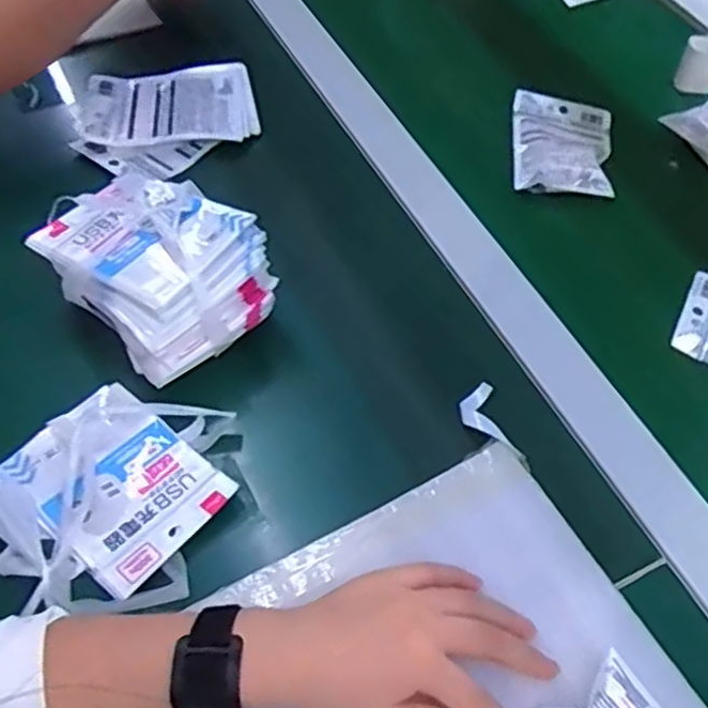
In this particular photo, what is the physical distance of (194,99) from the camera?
2.402 ft

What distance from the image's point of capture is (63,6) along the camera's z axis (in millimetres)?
677

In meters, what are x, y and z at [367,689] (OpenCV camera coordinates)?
(0.007, 0.176, 0.376)

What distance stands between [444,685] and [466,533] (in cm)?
11.6

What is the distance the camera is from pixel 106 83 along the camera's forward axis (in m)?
0.738

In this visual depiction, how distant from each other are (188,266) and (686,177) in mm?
508

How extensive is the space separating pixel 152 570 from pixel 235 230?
0.237 m

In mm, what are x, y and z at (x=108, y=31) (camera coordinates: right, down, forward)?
(-246, -325, 794)

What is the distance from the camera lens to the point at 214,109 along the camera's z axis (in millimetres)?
735

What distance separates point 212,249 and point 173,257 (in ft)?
0.089

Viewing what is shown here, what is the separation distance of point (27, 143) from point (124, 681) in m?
0.510

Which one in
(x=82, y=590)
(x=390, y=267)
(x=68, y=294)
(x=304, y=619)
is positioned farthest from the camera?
(x=390, y=267)

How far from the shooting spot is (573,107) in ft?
2.444

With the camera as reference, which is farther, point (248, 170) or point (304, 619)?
point (248, 170)

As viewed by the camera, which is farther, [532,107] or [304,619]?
[532,107]

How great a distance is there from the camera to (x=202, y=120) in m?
0.728

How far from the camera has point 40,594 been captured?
1.505 ft

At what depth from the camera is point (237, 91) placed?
2.448 feet

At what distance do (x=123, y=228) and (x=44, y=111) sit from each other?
258mm

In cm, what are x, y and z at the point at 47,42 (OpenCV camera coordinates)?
(-26.7, -27.2, 69.2)

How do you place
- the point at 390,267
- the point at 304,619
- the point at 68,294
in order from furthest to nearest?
1. the point at 390,267
2. the point at 68,294
3. the point at 304,619

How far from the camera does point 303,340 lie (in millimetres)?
717

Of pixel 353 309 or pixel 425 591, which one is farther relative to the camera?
pixel 353 309
